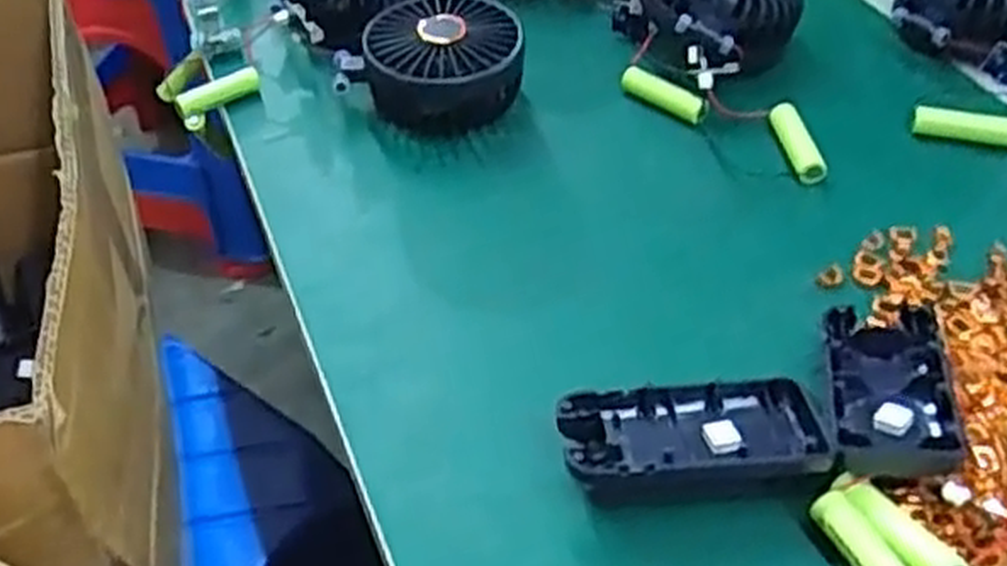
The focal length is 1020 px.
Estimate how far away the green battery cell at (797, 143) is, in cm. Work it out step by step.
Edge pixels: (775, 105), (818, 183)
Physical size: about 4.5 cm
Size in the image = sqrt((818 - 775)^2 + (183 - 105)^2) = 89 px
Depth = focal length * physical size / size in the image = 1020 * 4.5 / 89 = 51.6 cm
